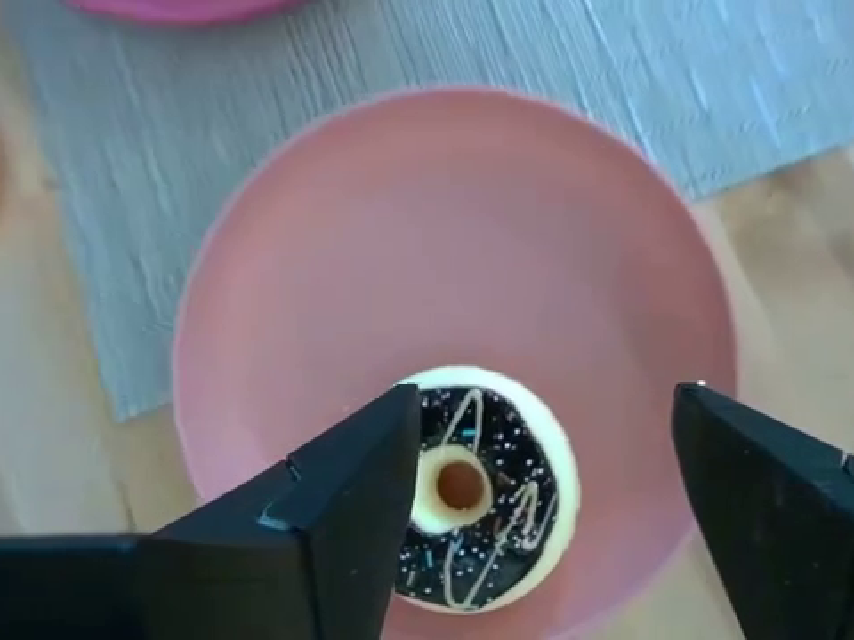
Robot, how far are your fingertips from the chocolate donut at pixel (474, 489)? 3.8 inches
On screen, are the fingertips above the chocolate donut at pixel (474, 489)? yes
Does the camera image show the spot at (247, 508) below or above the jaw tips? below
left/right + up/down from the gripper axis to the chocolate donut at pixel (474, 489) left by 0.8 inches / down by 2.6 inches
